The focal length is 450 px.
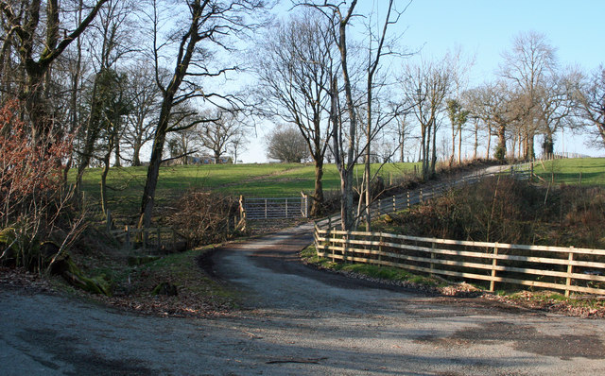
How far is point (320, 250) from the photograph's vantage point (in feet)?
65.0

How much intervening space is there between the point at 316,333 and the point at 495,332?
322 centimetres

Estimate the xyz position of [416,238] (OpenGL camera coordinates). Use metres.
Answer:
(3.48, -1.55, -13.80)

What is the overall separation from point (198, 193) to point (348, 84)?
1195 cm

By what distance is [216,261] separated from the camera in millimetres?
18453

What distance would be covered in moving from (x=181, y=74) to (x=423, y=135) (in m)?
24.7

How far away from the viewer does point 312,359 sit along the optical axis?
249 inches

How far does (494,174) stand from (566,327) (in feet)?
81.9

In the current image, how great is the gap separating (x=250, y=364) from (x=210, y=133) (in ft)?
226

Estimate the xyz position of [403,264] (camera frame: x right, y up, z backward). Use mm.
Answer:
(3308, -2532, -14828)

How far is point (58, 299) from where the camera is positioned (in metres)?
8.27

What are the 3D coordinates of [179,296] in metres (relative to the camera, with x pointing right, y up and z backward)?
(-3.09, -2.71, -11.29)

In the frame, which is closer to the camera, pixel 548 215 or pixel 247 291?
pixel 247 291

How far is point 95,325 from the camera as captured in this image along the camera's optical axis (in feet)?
23.1

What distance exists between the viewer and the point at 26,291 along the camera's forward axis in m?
8.39

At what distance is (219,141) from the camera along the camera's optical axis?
246ft

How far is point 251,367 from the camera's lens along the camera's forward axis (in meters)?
5.76

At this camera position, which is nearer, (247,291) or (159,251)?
(247,291)

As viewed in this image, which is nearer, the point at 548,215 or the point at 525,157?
the point at 548,215

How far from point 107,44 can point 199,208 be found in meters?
10.5

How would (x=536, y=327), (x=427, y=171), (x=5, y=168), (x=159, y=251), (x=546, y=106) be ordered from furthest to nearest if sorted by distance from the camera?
(x=546, y=106) > (x=427, y=171) > (x=159, y=251) > (x=5, y=168) > (x=536, y=327)

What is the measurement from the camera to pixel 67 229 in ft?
54.3

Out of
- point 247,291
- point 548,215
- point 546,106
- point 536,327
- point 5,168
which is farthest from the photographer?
point 546,106
